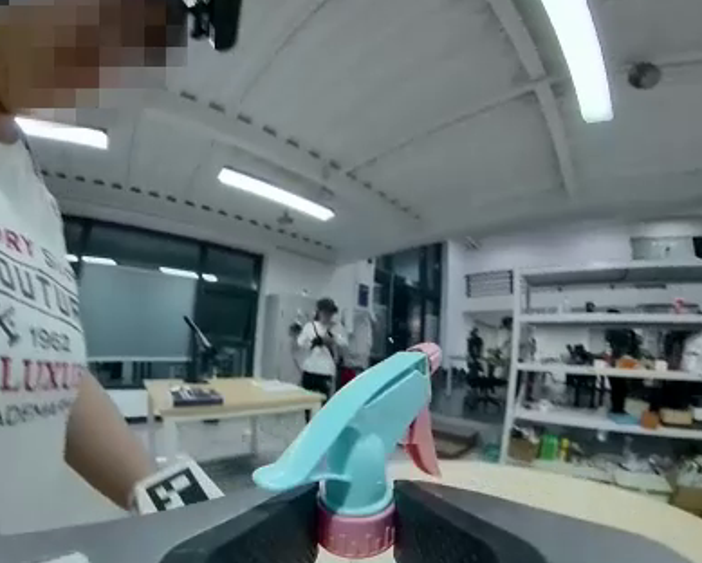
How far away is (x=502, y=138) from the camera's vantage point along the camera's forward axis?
2096mm

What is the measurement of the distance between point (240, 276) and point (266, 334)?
3.474ft

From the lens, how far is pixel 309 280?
4.701 metres

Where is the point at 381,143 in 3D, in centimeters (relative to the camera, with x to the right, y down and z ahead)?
(26.5, -124.3, 240.2)

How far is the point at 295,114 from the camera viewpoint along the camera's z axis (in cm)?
210.2

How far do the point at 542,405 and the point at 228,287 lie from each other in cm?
430.7

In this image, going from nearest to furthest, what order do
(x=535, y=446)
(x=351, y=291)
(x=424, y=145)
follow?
(x=535, y=446) < (x=424, y=145) < (x=351, y=291)

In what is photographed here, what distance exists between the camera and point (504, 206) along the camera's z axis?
9.645 feet

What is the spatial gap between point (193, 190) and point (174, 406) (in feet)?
9.431

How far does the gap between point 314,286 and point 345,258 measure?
27.78 inches

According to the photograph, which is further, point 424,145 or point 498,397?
point 498,397

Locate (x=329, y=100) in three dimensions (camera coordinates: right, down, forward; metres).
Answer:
(-0.162, -1.375, 1.958)

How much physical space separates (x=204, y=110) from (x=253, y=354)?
11.094 ft

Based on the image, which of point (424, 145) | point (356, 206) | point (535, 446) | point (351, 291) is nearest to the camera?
point (535, 446)

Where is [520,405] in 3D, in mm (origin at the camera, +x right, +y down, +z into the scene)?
(1618, 1101, 2131)

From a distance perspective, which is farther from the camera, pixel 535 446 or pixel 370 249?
pixel 370 249

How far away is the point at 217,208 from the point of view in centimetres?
357.3

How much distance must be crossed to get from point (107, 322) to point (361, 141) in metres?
3.684

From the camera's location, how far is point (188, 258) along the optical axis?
3746mm

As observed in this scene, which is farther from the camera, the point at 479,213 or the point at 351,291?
the point at 351,291

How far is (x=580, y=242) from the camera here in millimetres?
5322

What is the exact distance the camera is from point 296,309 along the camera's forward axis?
3910mm

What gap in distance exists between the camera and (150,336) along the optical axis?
126.87 inches
